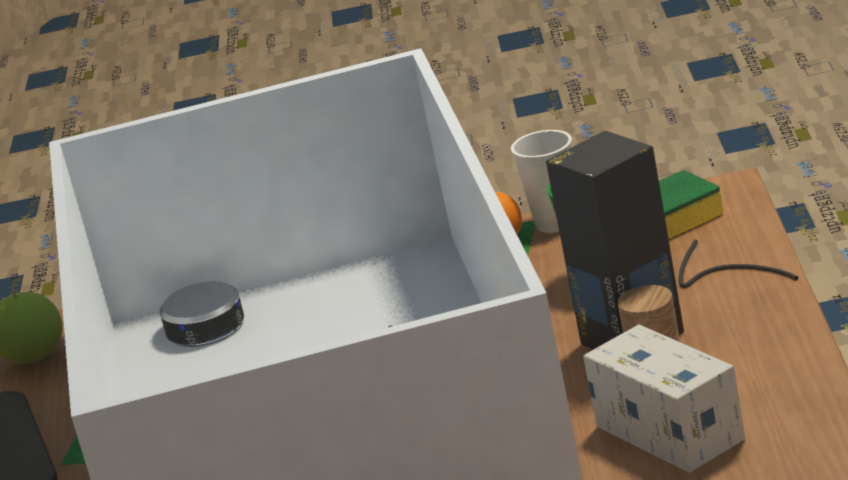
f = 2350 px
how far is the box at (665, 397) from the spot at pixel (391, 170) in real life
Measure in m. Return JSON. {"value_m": 0.57}
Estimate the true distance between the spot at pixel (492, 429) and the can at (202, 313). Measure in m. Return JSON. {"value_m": 0.54}
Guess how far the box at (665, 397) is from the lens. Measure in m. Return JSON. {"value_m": 2.04}
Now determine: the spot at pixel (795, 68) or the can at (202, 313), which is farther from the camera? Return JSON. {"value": "spot at pixel (795, 68)"}
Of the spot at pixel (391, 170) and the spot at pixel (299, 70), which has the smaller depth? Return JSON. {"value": "spot at pixel (391, 170)"}
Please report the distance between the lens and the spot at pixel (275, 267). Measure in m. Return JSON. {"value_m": 2.53}
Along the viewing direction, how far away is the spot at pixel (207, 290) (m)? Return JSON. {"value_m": 2.48}
